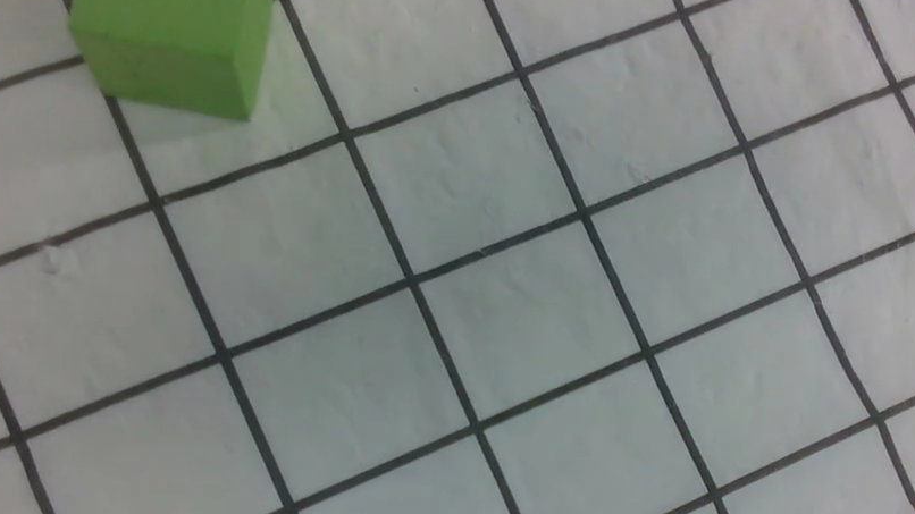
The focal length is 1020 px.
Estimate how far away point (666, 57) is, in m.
0.263
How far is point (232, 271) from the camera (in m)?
0.239
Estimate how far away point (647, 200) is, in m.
0.257
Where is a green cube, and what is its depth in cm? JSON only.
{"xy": [171, 39], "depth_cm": 21.1}
